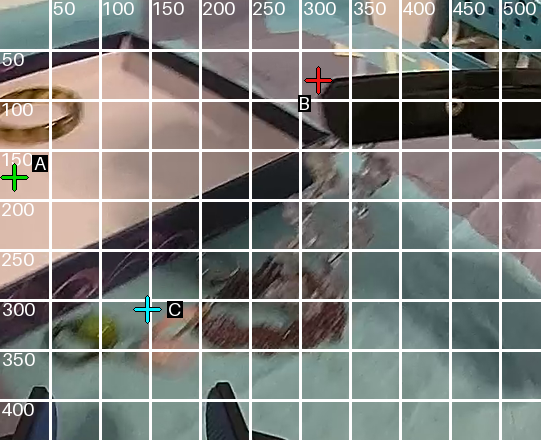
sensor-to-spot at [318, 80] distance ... 404 mm.
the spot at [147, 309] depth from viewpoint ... 192 mm.
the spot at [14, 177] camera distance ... 233 mm.
